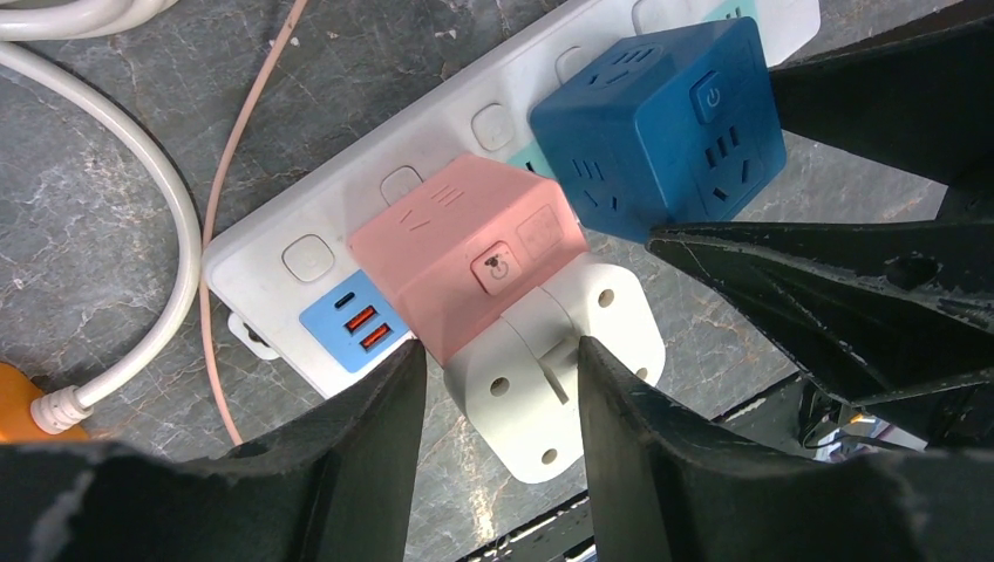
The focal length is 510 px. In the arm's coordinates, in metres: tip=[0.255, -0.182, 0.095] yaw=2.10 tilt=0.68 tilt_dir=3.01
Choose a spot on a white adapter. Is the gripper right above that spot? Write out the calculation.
White adapter: pixel (551, 398)
Spot straight below the gripper: (498, 345)
Error right in the picture: about 0.011 m
Error up in the picture: about -0.015 m
Picture right, in the arm's axes = (cos(yaw), sin(yaw)) = (cos(2.10), sin(2.10)) = (-0.505, 0.863)
Picture up, in the arm's axes = (-sin(yaw), cos(yaw)) = (-0.863, -0.505)
Move = error right * picture right + error up * picture up = 0.011 * (-0.505, 0.863) + (-0.015) * (-0.863, -0.505) = (0.007, 0.017) m
New position = tip + move = (0.255, -0.182) + (0.007, 0.017) = (0.262, -0.165) m
Length of the move = sqrt(0.007^2 + 0.017^2) = 0.018 m
Lined up (within 0.02 m)? 0.018 < 0.02, so yes
